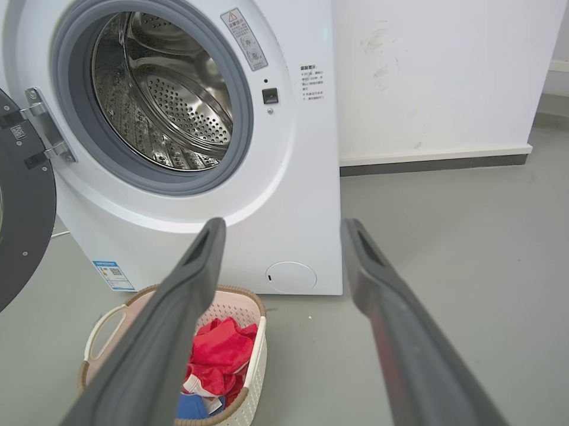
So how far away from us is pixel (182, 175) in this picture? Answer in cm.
59.4
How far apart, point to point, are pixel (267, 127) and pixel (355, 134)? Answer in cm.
66.0
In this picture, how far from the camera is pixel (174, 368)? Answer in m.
0.068
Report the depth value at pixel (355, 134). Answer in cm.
105.3
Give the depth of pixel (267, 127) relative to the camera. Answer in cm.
47.3
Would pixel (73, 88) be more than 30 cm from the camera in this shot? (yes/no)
yes
